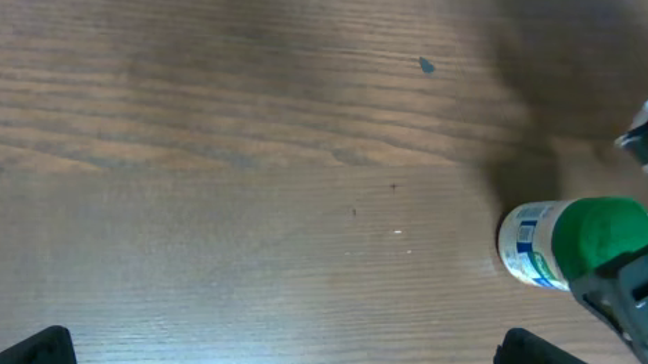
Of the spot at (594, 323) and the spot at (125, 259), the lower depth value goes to the spot at (125, 259).
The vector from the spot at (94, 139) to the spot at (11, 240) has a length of 8.6 centimetres.
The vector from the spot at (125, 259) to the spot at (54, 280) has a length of 4.7 centimetres.
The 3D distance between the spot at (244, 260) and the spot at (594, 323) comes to 30.3 centimetres.
